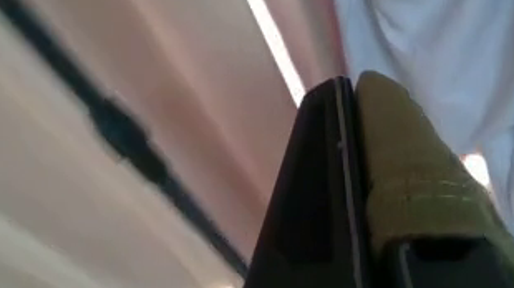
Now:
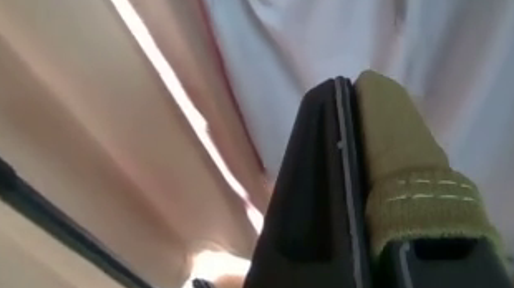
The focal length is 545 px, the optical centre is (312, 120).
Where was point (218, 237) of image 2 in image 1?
hidden
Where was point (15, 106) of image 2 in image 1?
[164, 103]
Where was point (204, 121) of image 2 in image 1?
hidden
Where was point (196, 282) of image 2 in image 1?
hidden
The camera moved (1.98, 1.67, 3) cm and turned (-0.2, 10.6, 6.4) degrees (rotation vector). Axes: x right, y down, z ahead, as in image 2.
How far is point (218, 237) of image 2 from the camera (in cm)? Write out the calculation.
Same point in image 1: hidden, so can't triangulate
Depth by eye ≈ 106.4 cm
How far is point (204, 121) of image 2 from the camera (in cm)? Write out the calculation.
Same point in image 1: hidden, so can't triangulate
Depth by eye ≈ 76.7 cm
